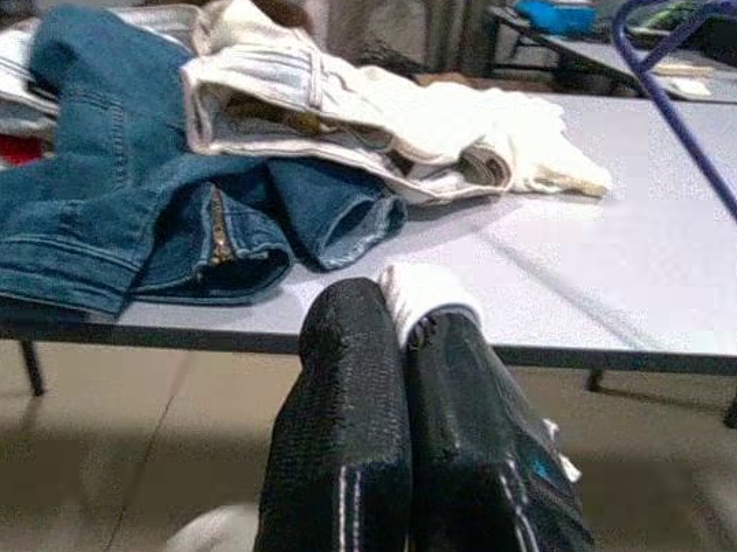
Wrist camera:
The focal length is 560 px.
(1) Which sits in front relative to the camera, the surface at column 335, row 231 or the surface at column 559, row 466? Tell me briefly.
Solution: The surface at column 559, row 466 sits closer.
(2) Distance, the surface at column 594, row 323 to the surface at column 527, row 327? A rough figure will do. Tell me briefly.
Solution: approx 4 centimeters
(3) Say which is nearer to the lens: the surface at column 402, row 541 or the surface at column 594, row 323. Tell me briefly.
Solution: The surface at column 402, row 541 is closer.
(4) Depth ordering question: the surface at column 404, row 86 in front of the surface at column 527, row 327 relative to the camera? Yes or no?
Solution: no
